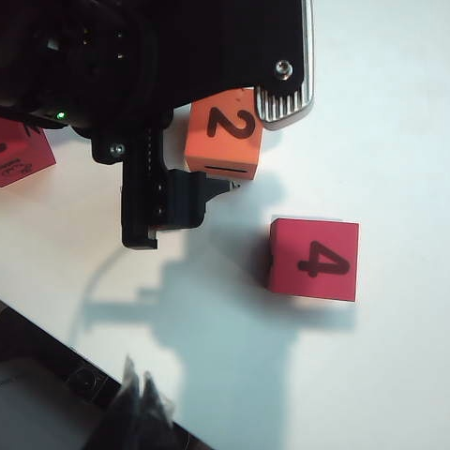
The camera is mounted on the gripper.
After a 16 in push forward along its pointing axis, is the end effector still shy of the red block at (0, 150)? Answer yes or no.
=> No
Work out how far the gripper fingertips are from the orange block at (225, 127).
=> 8.6 in
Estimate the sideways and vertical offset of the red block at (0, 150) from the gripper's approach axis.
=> 4.8 in to the left, 1.3 in down
